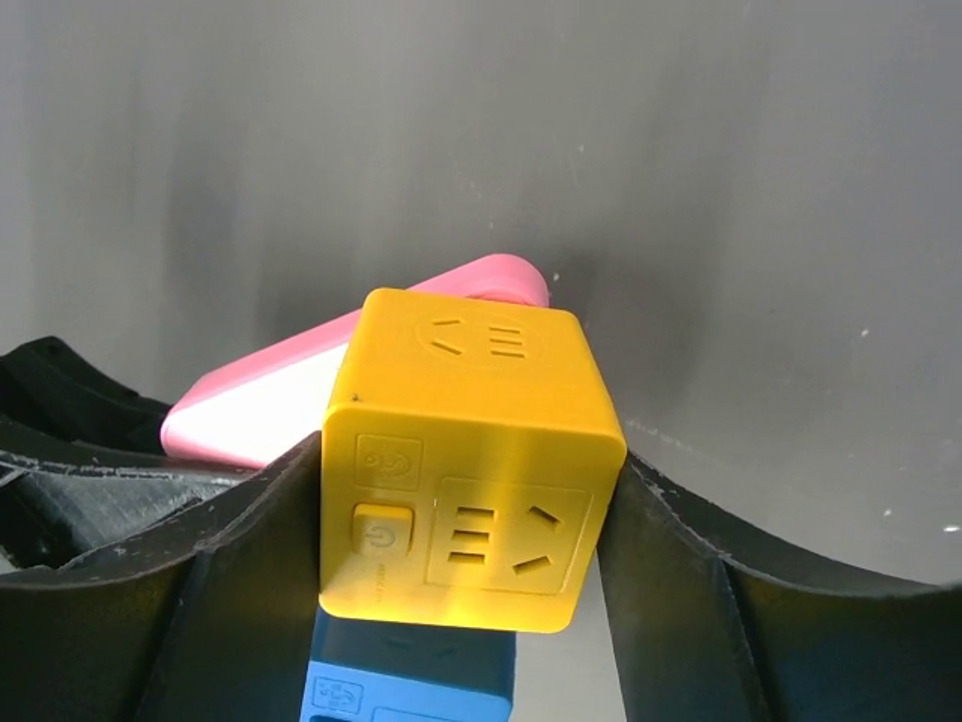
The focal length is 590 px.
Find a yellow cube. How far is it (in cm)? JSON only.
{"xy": [472, 442], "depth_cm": 11.2}
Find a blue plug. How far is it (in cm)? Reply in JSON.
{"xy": [372, 670], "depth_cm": 15.1}
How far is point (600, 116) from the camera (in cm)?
20.2
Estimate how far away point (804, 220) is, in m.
0.18
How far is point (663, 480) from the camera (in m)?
0.11
